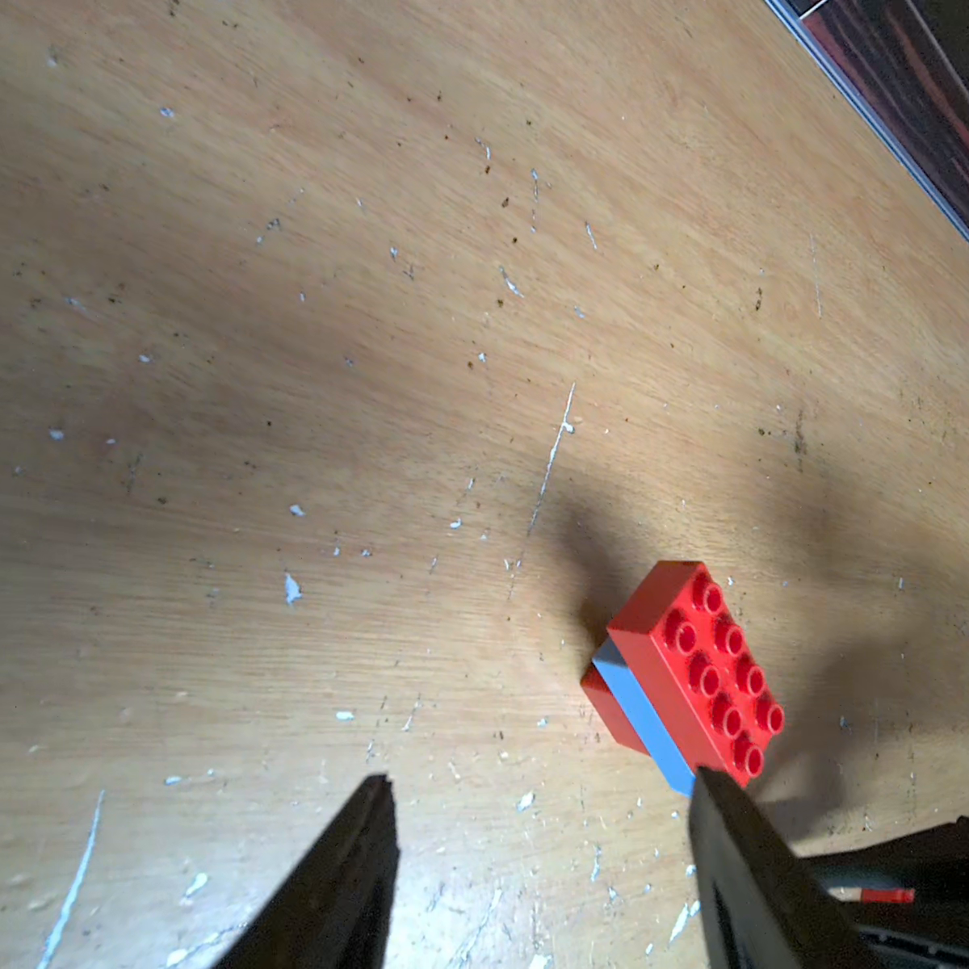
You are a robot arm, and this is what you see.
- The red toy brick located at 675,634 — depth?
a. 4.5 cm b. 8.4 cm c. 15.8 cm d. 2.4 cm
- c
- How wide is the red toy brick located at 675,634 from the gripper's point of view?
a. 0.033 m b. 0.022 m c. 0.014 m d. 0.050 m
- a
